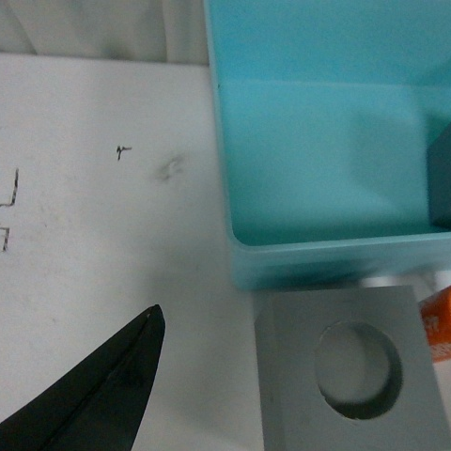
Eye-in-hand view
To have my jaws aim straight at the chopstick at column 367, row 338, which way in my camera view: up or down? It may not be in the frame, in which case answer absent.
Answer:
absent
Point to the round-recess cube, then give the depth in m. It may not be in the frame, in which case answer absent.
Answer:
column 350, row 377, 0.20 metres
